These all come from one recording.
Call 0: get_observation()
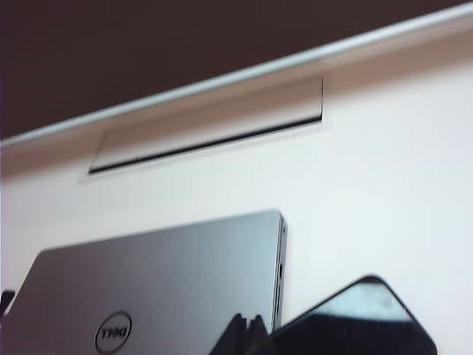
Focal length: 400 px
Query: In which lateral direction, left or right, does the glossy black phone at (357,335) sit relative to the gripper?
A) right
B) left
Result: A) right
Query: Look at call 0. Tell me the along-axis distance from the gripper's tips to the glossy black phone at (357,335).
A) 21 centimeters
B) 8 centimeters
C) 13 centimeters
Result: C) 13 centimeters
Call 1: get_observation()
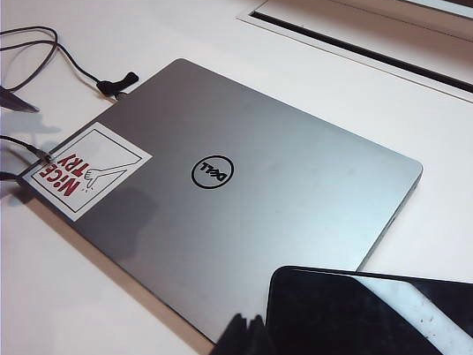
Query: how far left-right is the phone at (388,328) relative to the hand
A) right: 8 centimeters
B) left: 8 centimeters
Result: A) right: 8 centimeters
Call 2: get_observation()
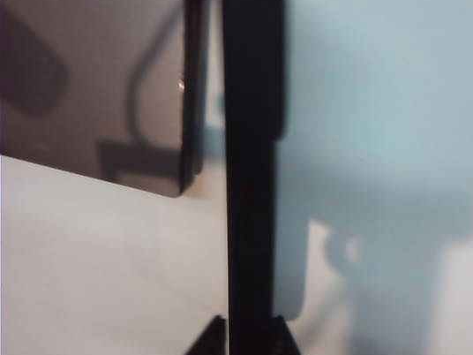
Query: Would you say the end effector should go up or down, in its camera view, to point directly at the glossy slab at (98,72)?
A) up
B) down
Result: A) up
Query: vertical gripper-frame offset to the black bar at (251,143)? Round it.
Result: up: 1 centimeter
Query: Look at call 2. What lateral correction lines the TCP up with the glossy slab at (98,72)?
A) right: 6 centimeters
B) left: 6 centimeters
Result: B) left: 6 centimeters
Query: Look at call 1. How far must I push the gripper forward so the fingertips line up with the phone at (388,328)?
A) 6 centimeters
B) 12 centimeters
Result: B) 12 centimeters
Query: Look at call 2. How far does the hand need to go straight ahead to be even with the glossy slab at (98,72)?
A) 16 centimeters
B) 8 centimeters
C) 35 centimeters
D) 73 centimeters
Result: B) 8 centimeters
